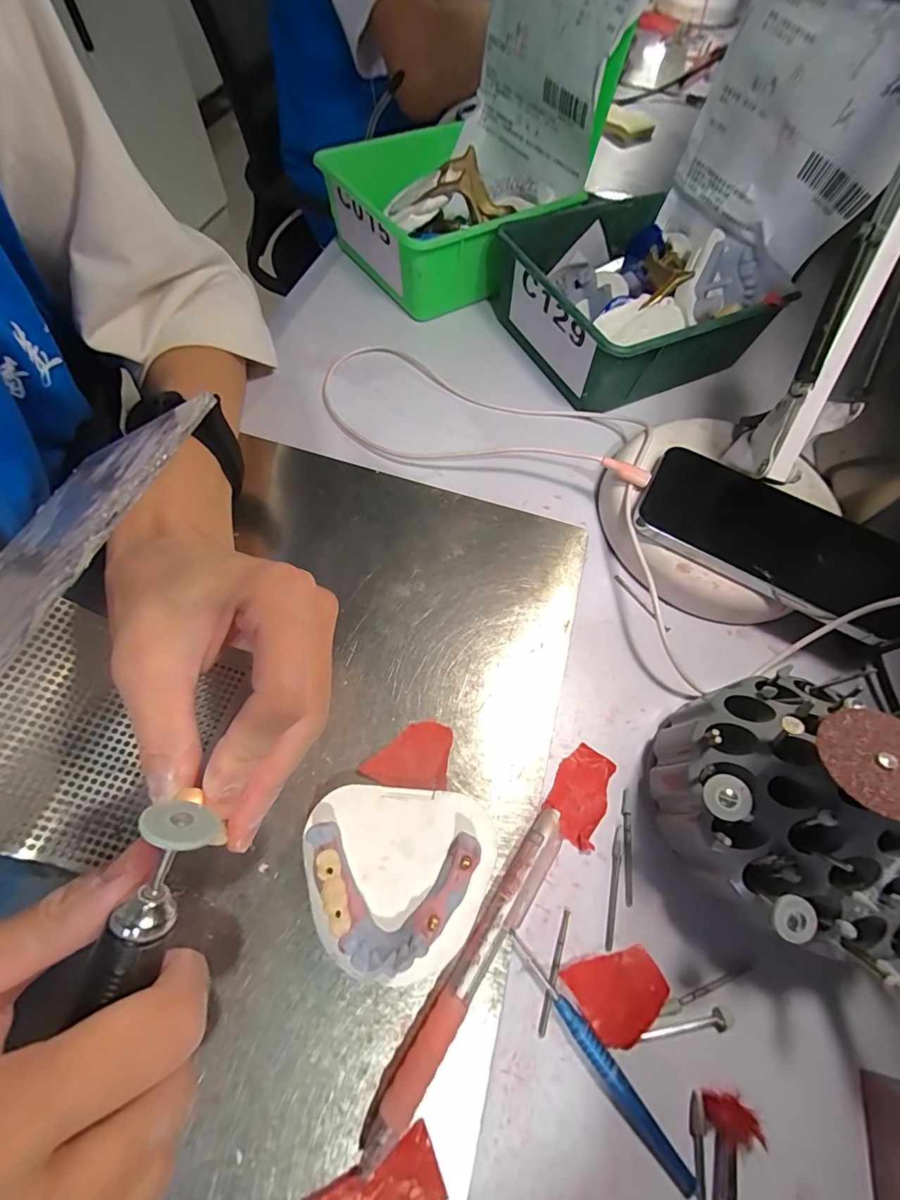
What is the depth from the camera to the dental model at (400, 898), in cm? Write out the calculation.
Edge pixels: (400, 788), (400, 988)
Physical size across the line of sight ≈ 8.2 cm
Size in pixels = 988 − 788 = 200 px
Focal length ≈ 440 px
Distance = focal length × physical size ÷ size in pixels = 440 × 8.2 ÷ 200 = 18.0 cm
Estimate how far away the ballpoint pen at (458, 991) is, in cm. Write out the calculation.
Edge pixels: (555, 811), (358, 1168)
Physical size across the line of sight ≈ 16.6 cm
Size in pixels = √((555 − 358)² + (1168 − 811)²) = 408 px
Distance = focal length × physical size ÷ size in pixels = 440 × 16.6 ÷ 408 = 17.9 cm
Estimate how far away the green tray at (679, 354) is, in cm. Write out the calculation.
Edge pixels: (530, 218), (702, 379)
Physical size across the line of sight ≈ 18.7 cm
Size in pixels = √((702 − 530)² + (379 − 218)²) = 236 px
Distance = focal length × physical size ÷ size in pixels = 440 × 18.7 ÷ 236 = 34.9 cm
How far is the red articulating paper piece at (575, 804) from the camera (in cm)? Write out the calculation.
Edge pixels: (594, 750), (562, 839)
Physical size across the line of sight ≈ 4.6 cm
Size in pixels = √((594 − 562)² + (839 − 750)²) = 95 px
Distance = focal length × physical size ÷ size in pixels = 440 × 4.6 ÷ 95 = 21.3 cm
